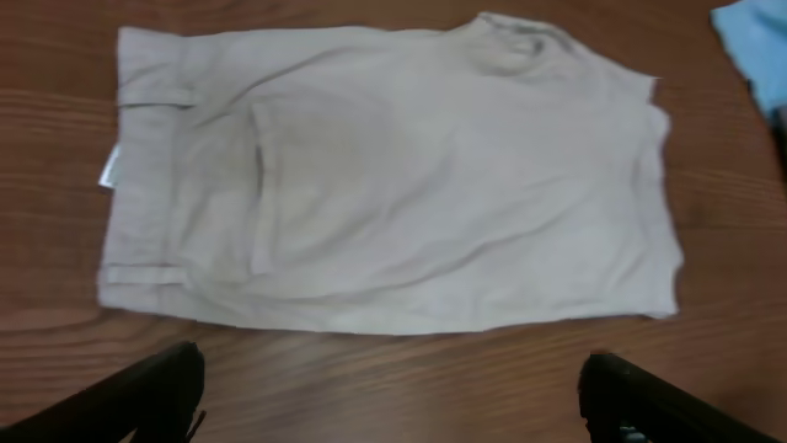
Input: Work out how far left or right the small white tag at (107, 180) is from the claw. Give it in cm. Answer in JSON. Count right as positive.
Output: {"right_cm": -22}
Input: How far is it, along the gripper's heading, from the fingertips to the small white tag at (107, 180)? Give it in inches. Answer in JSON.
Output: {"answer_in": 8}
